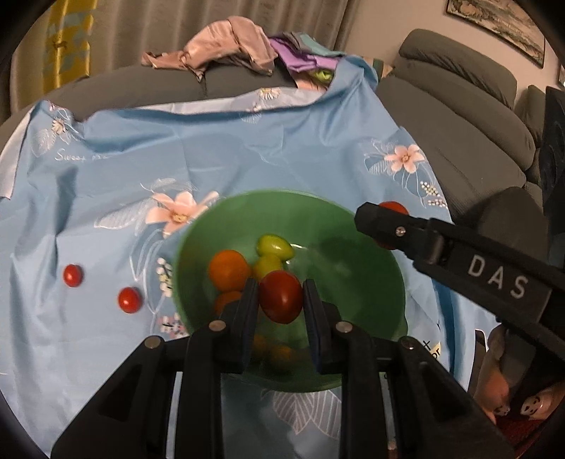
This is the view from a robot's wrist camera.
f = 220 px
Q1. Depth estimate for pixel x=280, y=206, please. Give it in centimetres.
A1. 25.4 centimetres

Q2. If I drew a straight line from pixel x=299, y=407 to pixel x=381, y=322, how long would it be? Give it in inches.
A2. 4.4 inches

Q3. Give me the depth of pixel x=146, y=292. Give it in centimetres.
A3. 19.8 centimetres

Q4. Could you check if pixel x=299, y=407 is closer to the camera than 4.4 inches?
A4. no

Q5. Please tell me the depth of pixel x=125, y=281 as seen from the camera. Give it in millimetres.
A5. 199 millimetres

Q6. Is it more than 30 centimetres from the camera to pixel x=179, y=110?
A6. yes

